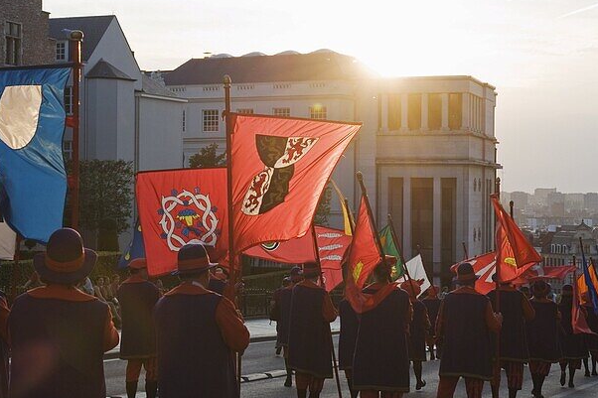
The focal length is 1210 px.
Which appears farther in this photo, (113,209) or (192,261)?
(113,209)

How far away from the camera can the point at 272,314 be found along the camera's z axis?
20627 millimetres

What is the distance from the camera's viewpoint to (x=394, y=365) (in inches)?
463

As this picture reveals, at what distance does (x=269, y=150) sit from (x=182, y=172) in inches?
118

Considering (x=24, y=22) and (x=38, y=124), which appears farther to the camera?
(x=24, y=22)

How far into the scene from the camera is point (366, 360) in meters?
11.9

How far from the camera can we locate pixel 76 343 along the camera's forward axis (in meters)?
7.04

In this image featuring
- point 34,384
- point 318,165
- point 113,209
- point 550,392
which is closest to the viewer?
point 34,384

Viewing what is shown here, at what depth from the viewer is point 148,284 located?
15.4 m

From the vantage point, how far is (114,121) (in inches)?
2597

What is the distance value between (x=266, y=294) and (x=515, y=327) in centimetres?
2951

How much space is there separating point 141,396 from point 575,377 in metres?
10.3

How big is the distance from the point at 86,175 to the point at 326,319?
4437 cm

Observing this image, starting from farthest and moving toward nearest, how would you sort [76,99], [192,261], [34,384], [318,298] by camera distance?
[318,298] → [76,99] → [192,261] → [34,384]

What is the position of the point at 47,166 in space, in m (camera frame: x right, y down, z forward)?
(-2.26, -0.29, 10.72)

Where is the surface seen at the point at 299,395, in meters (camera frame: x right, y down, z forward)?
(0.00, 2.40, 14.74)

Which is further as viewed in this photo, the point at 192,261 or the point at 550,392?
the point at 550,392

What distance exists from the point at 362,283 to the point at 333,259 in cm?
630

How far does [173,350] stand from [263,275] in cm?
4206

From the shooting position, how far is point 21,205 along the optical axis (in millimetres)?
10575

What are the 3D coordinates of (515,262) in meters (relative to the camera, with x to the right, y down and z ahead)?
(3.19, 0.94, 18.04)

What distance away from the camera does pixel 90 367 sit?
7081 mm

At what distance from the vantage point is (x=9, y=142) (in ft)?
34.7
